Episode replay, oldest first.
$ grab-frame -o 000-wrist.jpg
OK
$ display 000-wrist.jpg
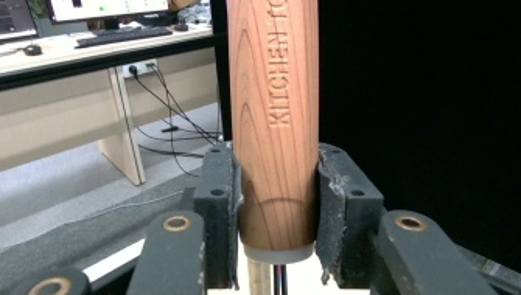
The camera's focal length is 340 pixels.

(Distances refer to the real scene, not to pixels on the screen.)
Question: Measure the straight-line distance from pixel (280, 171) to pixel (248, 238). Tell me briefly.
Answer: Around 2.5 cm.

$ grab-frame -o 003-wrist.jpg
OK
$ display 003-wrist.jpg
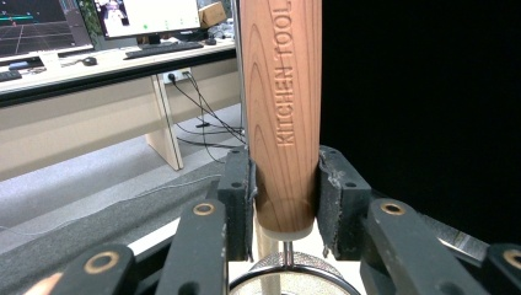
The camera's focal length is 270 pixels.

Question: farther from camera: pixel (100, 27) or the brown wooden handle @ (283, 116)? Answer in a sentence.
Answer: It's pixel (100, 27).

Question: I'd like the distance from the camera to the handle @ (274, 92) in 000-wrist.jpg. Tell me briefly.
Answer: About 9.0 cm.

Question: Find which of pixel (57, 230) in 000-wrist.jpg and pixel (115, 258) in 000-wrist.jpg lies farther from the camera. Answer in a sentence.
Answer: Pixel (57, 230) in 000-wrist.jpg is further away.

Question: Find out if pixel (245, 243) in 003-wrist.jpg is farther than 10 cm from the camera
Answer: nope

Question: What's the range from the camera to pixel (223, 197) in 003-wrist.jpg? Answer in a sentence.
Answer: It's about 7.9 cm away.

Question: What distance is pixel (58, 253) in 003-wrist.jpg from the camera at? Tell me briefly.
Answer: Approximately 127.4 cm.

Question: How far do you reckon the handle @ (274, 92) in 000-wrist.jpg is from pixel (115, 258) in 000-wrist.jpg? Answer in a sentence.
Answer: That's roughly 49.5 cm.

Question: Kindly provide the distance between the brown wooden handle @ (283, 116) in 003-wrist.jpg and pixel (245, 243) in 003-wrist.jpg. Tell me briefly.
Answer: roughly 4.2 cm

